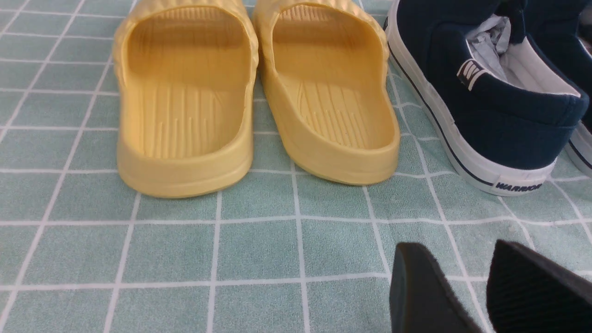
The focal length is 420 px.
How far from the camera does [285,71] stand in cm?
33.3

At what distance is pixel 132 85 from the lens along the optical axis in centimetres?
28.6

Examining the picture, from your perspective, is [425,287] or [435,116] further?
[435,116]

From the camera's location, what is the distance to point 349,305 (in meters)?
0.212

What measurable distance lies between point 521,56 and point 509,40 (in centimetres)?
2.1

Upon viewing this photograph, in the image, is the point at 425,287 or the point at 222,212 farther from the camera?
the point at 222,212

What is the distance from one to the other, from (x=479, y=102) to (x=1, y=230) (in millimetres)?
288

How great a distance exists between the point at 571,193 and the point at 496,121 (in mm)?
82

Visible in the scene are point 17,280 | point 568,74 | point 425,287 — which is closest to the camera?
point 425,287

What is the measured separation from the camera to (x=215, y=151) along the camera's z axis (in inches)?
9.36

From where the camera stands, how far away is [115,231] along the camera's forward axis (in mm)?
228

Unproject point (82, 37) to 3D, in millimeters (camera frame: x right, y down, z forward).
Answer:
(-183, -114, 355)

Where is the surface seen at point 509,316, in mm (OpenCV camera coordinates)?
(52, 36, 104)

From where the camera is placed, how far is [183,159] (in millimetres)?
229

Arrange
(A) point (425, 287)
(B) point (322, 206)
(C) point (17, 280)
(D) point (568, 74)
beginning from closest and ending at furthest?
(A) point (425, 287)
(C) point (17, 280)
(B) point (322, 206)
(D) point (568, 74)

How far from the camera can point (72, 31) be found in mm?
362

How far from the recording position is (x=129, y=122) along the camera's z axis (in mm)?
252

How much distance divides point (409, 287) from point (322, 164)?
16.6cm

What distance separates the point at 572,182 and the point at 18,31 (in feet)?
1.481

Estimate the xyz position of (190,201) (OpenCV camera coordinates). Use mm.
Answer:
(-64, 18, 247)

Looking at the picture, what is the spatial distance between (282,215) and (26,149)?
6.54 inches

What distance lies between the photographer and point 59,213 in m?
0.232

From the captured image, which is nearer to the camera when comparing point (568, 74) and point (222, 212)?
point (222, 212)
